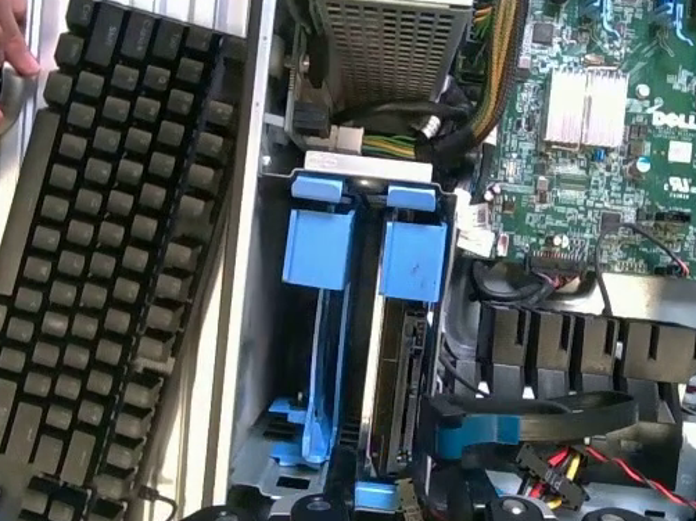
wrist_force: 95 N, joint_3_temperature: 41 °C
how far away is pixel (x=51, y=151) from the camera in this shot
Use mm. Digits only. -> 332
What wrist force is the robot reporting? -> The wrist force reads 95 N.
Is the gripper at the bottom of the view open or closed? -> It can't be clearly told
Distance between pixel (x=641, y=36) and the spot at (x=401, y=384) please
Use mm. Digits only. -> 264
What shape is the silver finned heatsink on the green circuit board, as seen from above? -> Square
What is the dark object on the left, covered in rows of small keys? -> Keyboard
